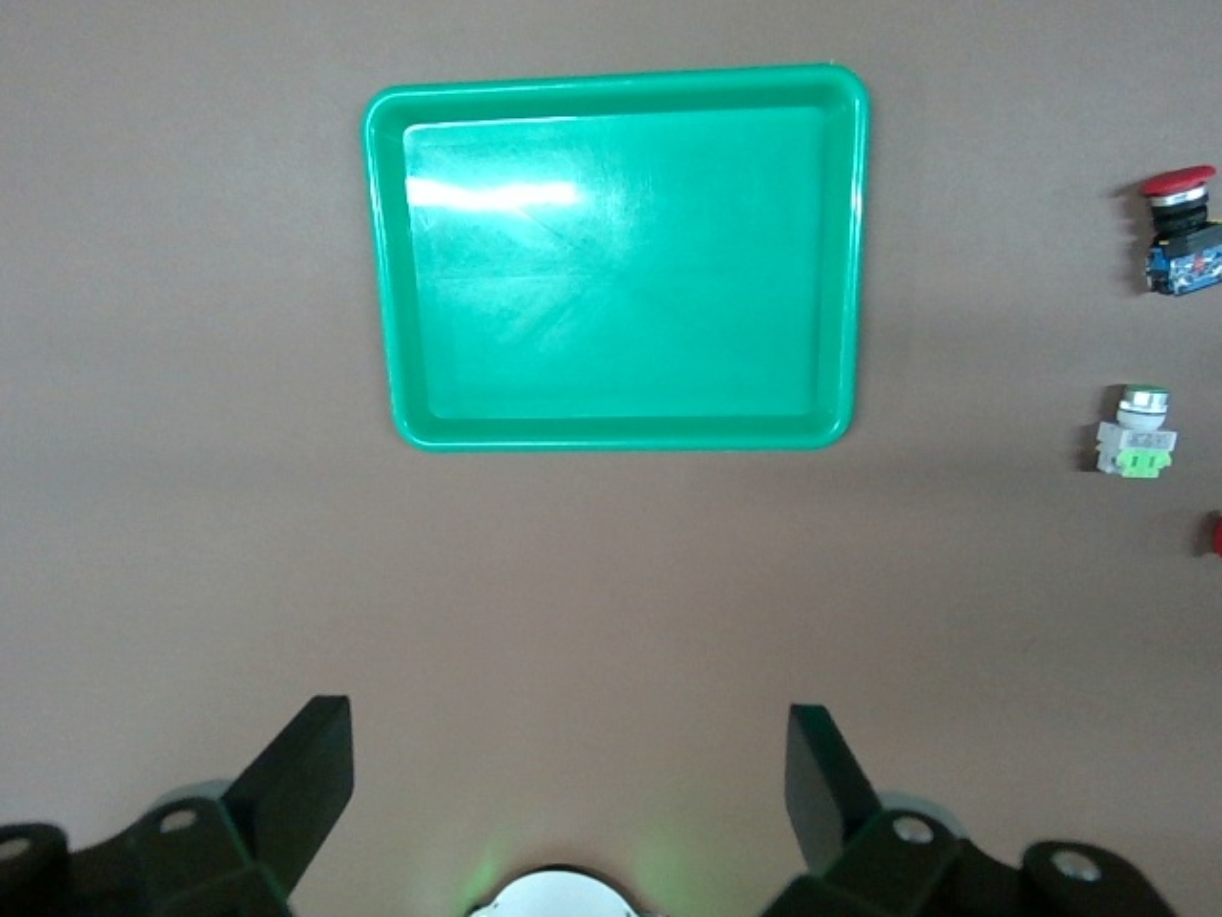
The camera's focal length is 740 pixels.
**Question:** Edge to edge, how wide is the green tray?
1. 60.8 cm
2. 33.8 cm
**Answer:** 2

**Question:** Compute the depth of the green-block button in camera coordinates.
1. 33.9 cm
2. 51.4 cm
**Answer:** 2

